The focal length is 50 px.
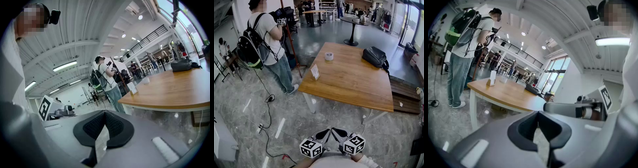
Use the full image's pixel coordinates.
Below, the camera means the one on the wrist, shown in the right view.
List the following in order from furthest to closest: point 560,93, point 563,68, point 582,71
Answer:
1. point 563,68
2. point 560,93
3. point 582,71

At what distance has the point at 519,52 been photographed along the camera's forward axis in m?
5.210

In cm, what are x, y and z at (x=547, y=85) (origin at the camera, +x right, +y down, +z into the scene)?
(128.7, 15.6, 462.5)

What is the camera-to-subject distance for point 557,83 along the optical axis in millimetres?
4090

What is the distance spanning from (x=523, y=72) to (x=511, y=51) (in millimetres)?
2561

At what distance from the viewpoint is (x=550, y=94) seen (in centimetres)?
357.5

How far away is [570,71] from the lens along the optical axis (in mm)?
2973

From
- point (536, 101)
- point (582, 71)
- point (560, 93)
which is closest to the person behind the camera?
point (536, 101)

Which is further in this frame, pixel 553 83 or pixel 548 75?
pixel 548 75

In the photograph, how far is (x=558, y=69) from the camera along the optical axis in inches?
174.48

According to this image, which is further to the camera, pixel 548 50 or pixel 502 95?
pixel 548 50

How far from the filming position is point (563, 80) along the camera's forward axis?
3.203m

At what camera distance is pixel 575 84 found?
237.8cm

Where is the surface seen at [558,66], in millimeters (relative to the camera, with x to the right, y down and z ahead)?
(2434, -1700, 4616)

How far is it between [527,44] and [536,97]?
6.252 m

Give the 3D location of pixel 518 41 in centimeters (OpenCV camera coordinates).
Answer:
(-162.1, -456.6, 471.0)

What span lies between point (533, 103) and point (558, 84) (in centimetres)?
387.4

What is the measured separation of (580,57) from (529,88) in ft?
8.858

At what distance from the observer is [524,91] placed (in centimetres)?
94.0

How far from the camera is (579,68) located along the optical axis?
2.040 metres

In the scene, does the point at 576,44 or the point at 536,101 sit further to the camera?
the point at 576,44

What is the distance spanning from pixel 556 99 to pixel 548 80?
1.899 metres

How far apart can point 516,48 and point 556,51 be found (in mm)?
4160
